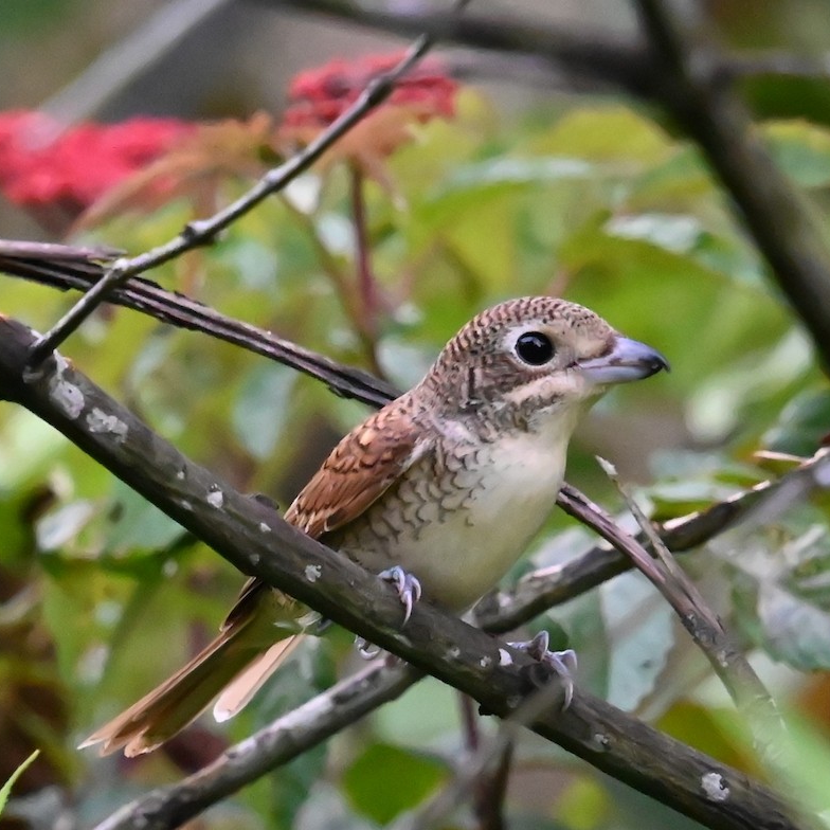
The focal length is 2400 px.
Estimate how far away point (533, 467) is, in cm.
53.0
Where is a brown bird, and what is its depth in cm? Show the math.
Position in the image: (418, 494)
Edges: (128, 754), (606, 326)
Apparent span = √((606 - 128)² + (754 - 326)²) = 642 px
True span ≈ 14.5 cm
Distance from the camera = focal length × true span / apparent span = 2400 × 14.5 / 642 = 54.2 cm
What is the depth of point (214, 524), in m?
0.42
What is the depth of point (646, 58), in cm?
34.5
